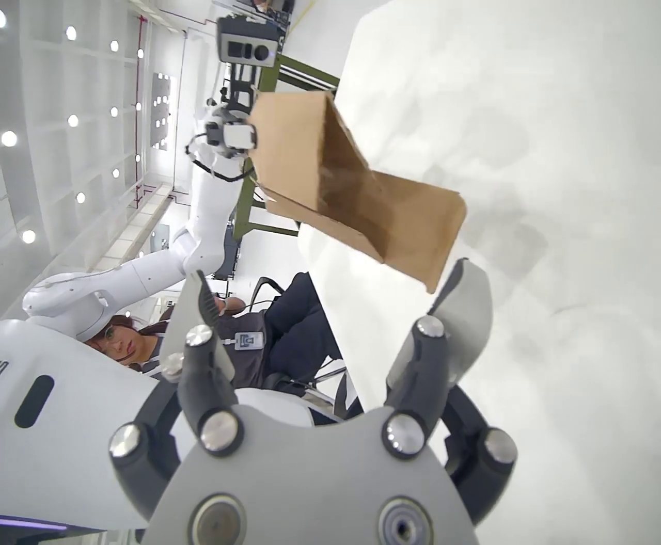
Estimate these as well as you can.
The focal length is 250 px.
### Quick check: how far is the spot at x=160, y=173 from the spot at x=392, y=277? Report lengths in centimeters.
765.2 cm.

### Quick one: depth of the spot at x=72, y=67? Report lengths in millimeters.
3886 mm.

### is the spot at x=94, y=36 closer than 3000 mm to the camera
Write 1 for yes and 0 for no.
0

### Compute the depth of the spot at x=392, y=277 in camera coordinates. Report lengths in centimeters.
35.5 cm.

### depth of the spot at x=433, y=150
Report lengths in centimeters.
30.5 cm.

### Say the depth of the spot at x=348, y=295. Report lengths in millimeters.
469 mm.

